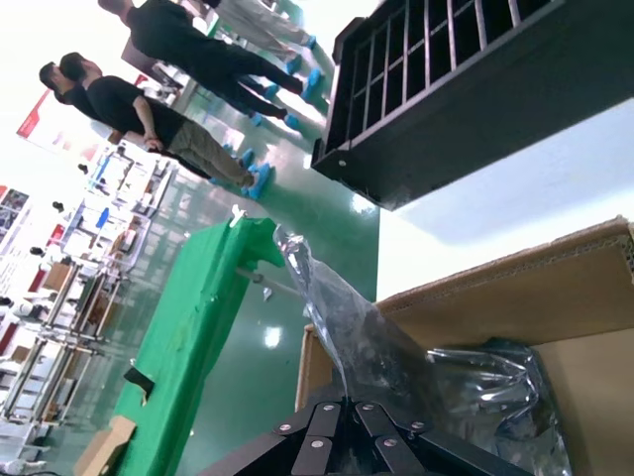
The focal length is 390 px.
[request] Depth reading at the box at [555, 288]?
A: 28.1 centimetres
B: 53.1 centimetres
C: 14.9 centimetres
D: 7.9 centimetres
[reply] A
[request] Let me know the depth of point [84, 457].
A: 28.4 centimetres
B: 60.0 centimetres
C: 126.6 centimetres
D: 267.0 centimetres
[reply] C
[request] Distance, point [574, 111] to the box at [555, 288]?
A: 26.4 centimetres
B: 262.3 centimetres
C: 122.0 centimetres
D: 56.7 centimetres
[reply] A
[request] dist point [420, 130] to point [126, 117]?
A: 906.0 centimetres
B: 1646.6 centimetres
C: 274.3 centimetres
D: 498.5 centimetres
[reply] C
